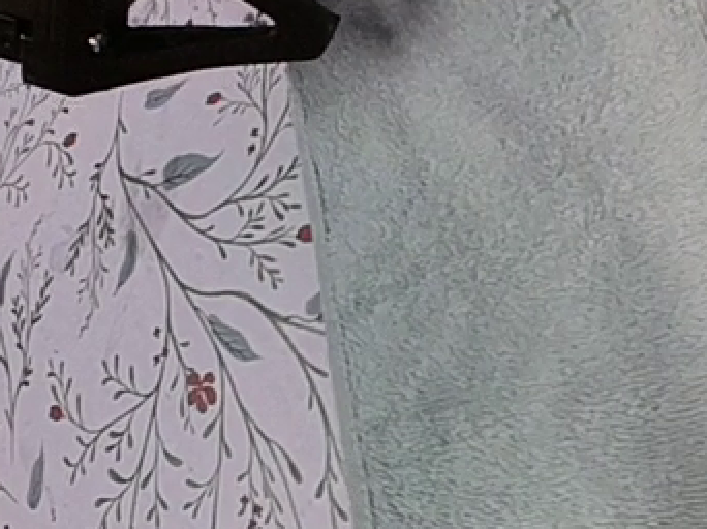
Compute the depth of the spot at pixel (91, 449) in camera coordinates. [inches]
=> The camera is 10.5 inches from the spot at pixel (91, 449).
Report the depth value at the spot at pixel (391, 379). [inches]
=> Its depth is about 7.5 inches.
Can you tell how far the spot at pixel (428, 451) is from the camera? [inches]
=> 7.0 inches from the camera.
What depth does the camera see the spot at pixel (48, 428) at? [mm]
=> It's about 286 millimetres away.
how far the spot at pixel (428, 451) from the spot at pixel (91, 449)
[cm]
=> That's roughly 15.6 centimetres.
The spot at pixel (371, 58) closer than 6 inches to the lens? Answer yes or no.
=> no
